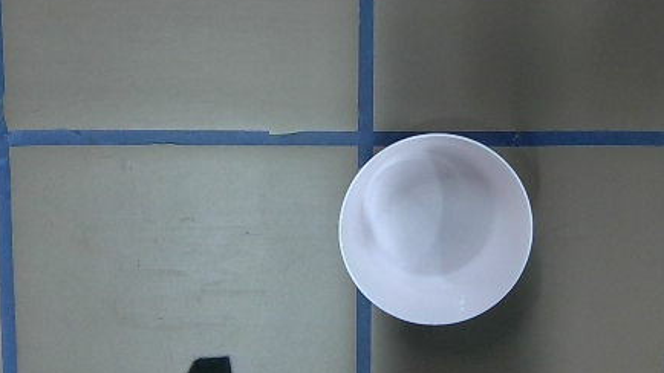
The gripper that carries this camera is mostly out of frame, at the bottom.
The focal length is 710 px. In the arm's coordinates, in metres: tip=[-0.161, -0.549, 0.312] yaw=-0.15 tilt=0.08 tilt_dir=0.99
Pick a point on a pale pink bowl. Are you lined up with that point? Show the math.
Pale pink bowl: at (433, 228)
Spot straight below the gripper: (397, 181)
Gap right in the image ~ 0.024 m
Gap up in the image ~ -0.033 m
Image right, in the arm's axes = (cos(yaw), sin(yaw)) = (cos(-0.15), sin(-0.15)) = (0.989, -0.149)
Image up, in the arm's axes = (-sin(yaw), cos(yaw)) = (0.149, 0.989)
Move = gap right * image right + gap up * image up = 0.024 * (0.989, -0.149) + (-0.033) * (0.149, 0.989) = (0.019, -0.036) m
Goal = tip + move = (-0.161, -0.549) + (0.019, -0.036) = (-0.142, -0.585) m
Length of the move = sqrt(0.019**2 + (-0.036)**2) = 0.041 m
Lined up (within 0.02 m)? 0.041 >= 0.02, so no
